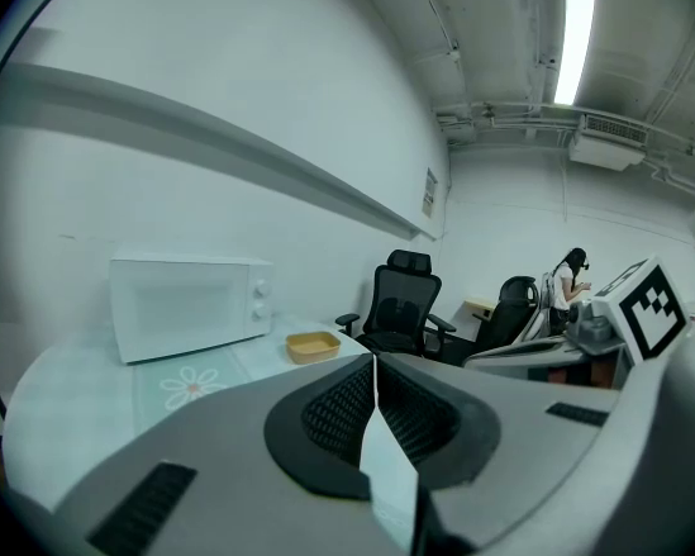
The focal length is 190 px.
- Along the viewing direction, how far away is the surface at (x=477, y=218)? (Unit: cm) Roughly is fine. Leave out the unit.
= 234
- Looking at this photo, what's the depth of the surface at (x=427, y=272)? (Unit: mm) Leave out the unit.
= 1349
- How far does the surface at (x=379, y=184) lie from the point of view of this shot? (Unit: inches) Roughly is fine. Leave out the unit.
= 50
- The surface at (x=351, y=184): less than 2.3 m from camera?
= yes
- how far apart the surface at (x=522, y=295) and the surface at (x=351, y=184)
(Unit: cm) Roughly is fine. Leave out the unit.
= 122
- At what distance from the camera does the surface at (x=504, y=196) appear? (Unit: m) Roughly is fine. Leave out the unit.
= 2.07
